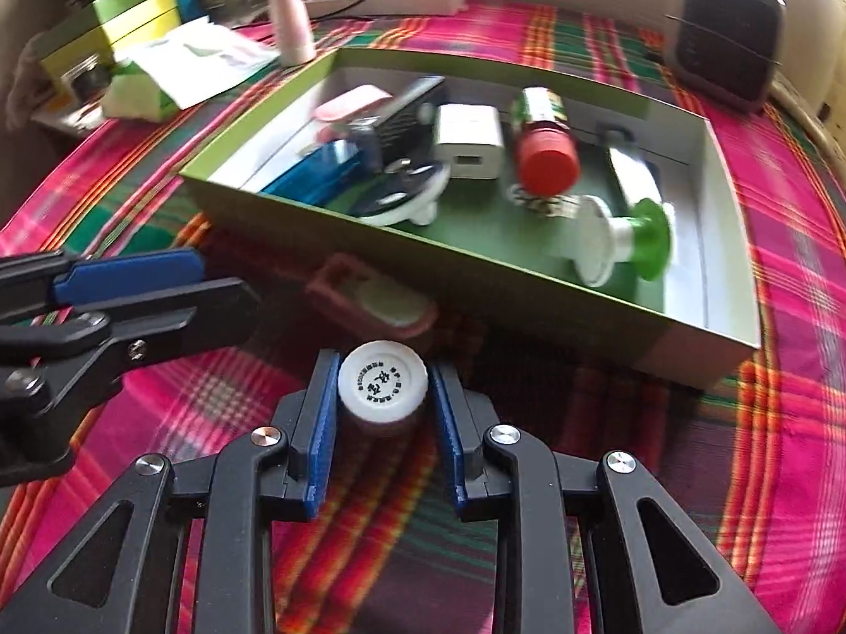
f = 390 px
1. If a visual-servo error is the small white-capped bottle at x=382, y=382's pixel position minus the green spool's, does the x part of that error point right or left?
Left.
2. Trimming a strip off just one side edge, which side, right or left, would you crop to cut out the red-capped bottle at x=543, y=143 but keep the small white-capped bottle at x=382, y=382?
Right.
